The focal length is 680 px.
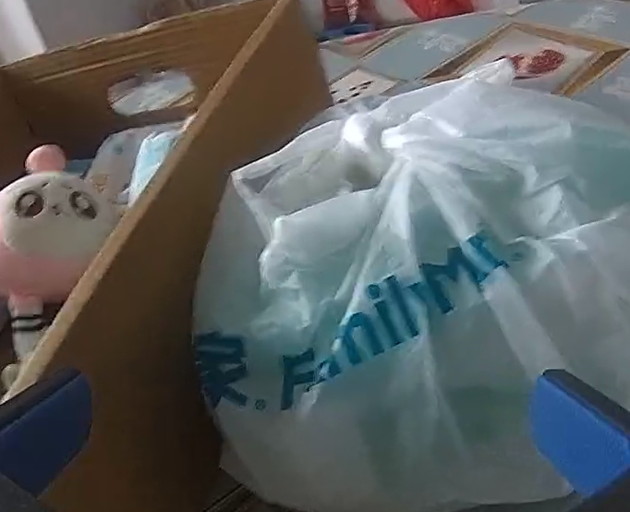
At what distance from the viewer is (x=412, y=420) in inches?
8.35

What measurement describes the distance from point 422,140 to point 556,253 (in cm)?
6.4

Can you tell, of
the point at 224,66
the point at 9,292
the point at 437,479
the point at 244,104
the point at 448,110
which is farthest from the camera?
the point at 224,66

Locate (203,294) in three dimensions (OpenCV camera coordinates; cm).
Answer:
(-4.1, 1.4, 25.4)

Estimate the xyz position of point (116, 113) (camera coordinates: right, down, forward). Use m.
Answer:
(-0.152, -0.108, 0.510)

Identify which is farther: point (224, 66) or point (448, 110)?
point (224, 66)

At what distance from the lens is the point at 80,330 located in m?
0.213

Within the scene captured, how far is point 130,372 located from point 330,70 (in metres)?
0.392

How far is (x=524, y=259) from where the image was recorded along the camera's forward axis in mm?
217

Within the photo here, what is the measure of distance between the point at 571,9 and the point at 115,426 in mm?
512

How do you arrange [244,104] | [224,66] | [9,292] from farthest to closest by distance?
[224,66]
[9,292]
[244,104]

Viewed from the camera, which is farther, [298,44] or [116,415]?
[298,44]

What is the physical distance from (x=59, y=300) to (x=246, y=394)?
0.224 m

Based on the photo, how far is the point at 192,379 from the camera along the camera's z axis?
0.875ft

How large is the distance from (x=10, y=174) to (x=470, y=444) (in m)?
0.460

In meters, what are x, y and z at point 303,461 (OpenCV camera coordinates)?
(-0.004, 0.066, 0.217)

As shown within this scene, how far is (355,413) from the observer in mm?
214

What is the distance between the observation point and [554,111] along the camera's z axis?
0.776ft

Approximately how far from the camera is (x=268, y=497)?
0.755ft

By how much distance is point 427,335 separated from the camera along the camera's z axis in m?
0.212

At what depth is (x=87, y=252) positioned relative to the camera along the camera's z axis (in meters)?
0.398

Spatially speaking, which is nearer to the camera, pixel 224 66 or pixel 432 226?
pixel 432 226

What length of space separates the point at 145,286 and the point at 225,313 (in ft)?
0.110
